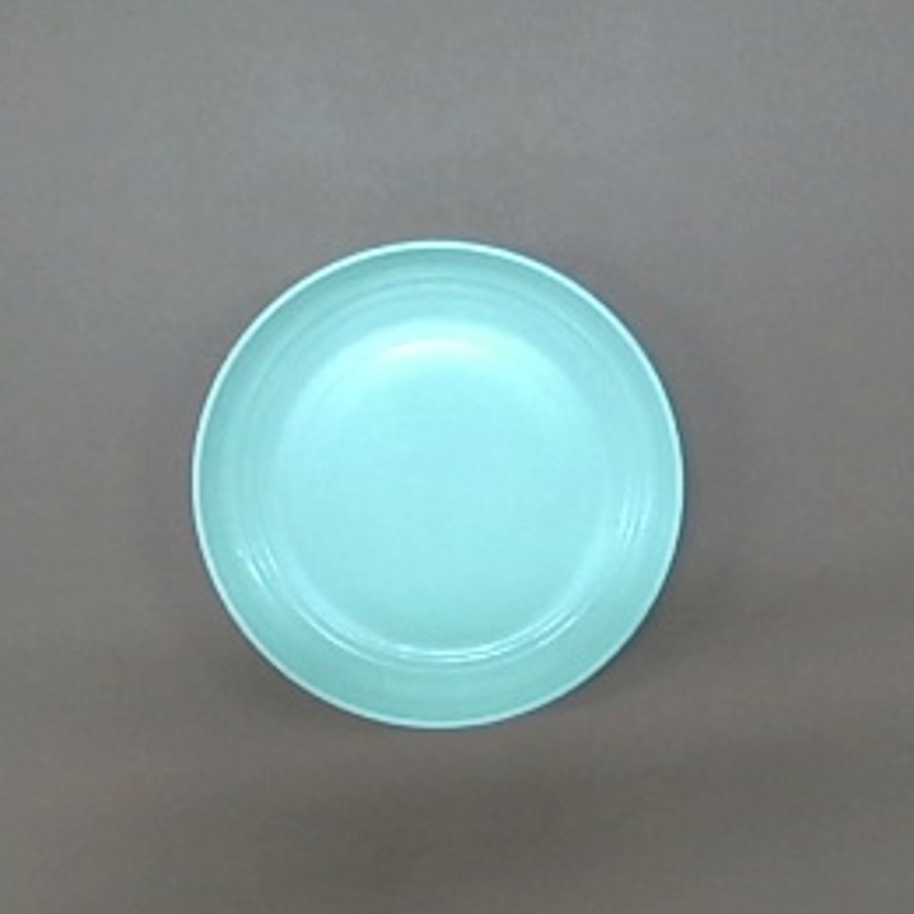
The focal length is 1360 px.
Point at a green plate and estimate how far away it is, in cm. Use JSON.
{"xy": [442, 485], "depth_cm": 56.7}
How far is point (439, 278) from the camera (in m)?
0.545
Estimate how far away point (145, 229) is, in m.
0.560
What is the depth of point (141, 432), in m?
0.571
